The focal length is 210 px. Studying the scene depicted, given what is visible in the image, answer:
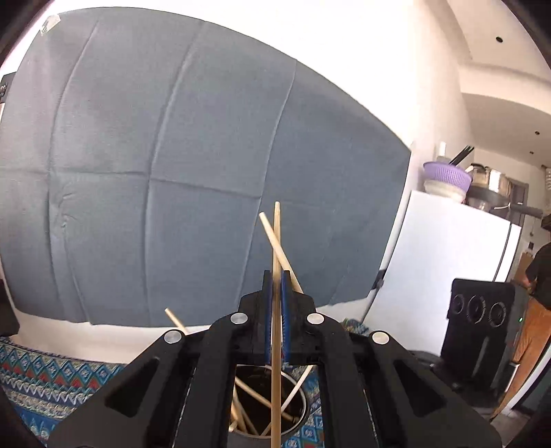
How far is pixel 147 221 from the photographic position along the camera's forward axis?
0.302 meters

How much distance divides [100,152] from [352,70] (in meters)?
0.580

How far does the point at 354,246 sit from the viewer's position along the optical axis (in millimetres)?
622

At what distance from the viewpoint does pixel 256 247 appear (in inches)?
16.87

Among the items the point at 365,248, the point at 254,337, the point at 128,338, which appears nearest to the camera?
the point at 254,337

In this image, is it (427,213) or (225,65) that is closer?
(225,65)

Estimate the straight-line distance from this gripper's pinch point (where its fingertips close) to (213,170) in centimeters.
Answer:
26.4

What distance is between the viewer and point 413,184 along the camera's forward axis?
2.468 feet

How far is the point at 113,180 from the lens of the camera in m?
0.253

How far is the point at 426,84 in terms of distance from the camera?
2.080 ft

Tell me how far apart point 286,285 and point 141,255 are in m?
0.312

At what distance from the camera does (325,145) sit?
0.446 metres

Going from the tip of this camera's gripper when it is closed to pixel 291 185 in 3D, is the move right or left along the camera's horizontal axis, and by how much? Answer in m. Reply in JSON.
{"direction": "right", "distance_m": 0.034}

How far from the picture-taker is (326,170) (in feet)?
1.538

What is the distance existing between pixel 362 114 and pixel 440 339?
0.861 metres

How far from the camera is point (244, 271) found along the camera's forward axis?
1.414 feet

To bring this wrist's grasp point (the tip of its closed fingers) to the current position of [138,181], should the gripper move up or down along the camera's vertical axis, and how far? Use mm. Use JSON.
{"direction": "up", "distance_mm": 102}

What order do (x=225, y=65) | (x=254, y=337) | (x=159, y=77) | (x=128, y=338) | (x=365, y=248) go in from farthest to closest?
(x=365, y=248) → (x=128, y=338) → (x=225, y=65) → (x=159, y=77) → (x=254, y=337)

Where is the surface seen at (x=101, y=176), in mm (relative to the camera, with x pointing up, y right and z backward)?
(75, -268, -240)

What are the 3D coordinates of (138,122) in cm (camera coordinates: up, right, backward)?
(15.6, -20.9, -24.8)

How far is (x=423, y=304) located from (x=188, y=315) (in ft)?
2.708

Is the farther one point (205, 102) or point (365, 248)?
point (365, 248)

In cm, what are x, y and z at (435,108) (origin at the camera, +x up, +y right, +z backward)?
(59.9, 82.7, -73.0)

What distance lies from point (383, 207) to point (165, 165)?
652mm

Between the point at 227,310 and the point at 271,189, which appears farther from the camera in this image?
the point at 227,310

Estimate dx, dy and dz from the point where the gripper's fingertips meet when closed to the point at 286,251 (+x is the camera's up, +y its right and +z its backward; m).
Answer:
(-0.024, 0.025, -0.344)

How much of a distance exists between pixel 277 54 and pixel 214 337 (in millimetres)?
452
